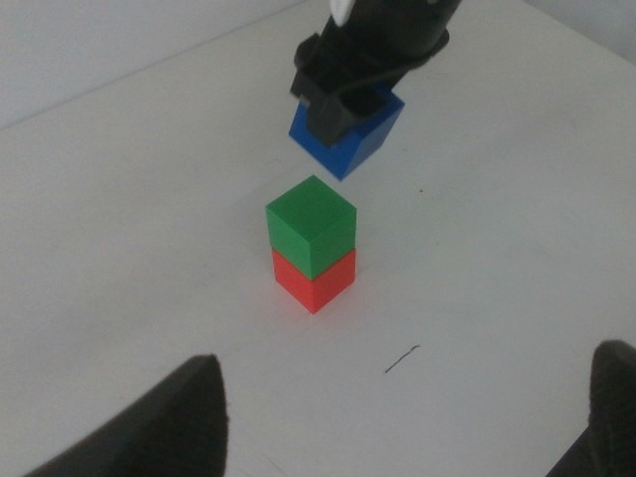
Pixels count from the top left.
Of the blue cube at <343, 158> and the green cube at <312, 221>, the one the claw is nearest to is the blue cube.
